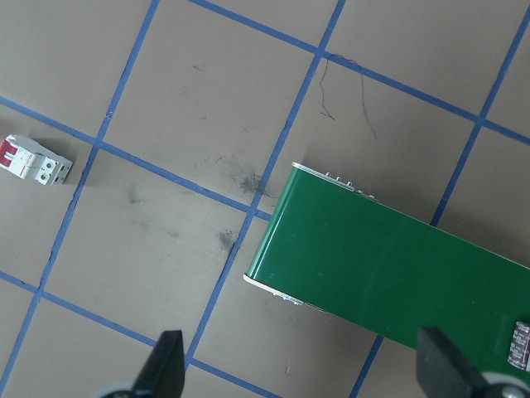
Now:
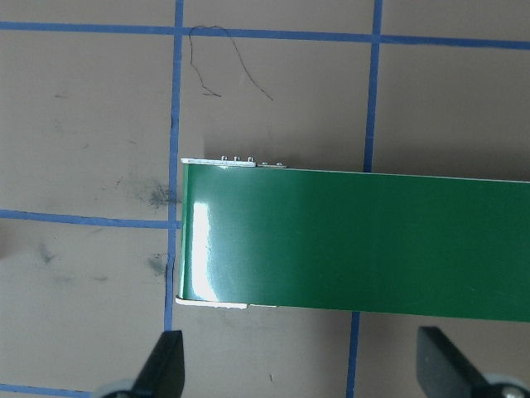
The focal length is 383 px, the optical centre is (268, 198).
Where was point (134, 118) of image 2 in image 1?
[254, 110]
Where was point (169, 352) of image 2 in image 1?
on the gripper
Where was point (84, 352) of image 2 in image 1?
[133, 291]
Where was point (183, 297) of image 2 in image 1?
[251, 276]
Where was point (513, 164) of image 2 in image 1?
out of view
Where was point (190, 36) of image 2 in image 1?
[328, 61]
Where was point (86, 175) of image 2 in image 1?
[194, 142]
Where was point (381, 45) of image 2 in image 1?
[482, 128]
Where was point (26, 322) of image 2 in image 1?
[93, 247]
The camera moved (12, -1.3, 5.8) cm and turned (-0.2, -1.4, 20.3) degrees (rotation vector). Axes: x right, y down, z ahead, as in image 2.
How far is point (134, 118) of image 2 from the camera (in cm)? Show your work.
Match in image 1: (254, 110)
Lens distortion: small
Corrected for the turn = (254, 110) rotated by (0.2, 1.4, -20.3) degrees = (233, 117)
Parallax in x = 233 - 134 = 99 px
Pixels from centre = 233 - 268 = -35 px
Depth = (focal length * move right - pixels from centre * move ahead) / parallax = (383 * 12 - (-35) * 5.8) / 99 = (4596 - (-203)) / 99 = 4799 / 99 = 48.5 cm
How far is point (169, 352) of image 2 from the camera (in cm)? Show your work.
Match in image 1: it moves with the camera, so can't triangulate
Estimated depth ~ 12.7 cm
